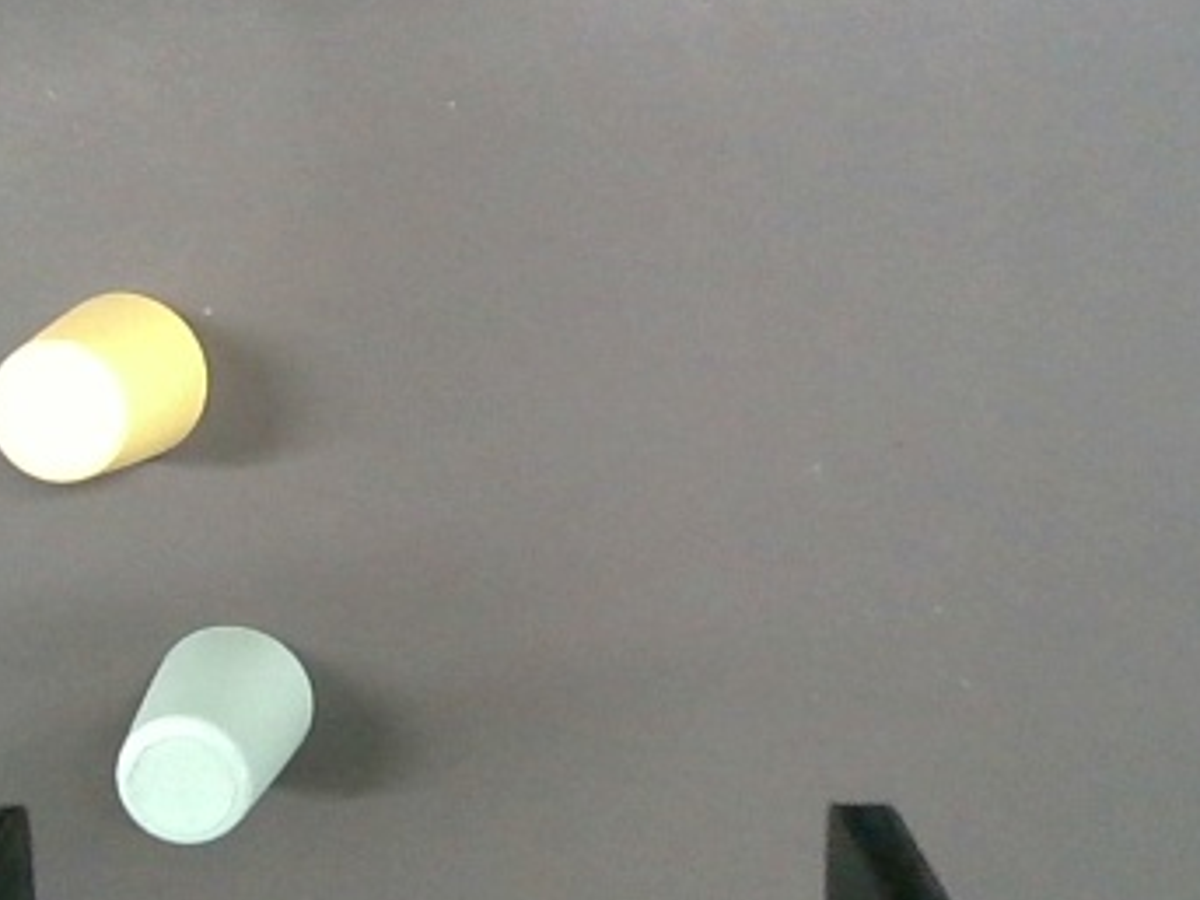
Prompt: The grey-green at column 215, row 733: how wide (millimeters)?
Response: My estimate is 67 mm.

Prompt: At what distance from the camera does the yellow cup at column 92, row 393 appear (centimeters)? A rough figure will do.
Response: Around 53 cm.

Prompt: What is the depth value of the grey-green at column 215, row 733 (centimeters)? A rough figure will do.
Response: It's roughly 54 cm from the lens.

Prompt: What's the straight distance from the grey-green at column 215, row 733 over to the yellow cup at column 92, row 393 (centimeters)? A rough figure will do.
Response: It's about 14 cm.

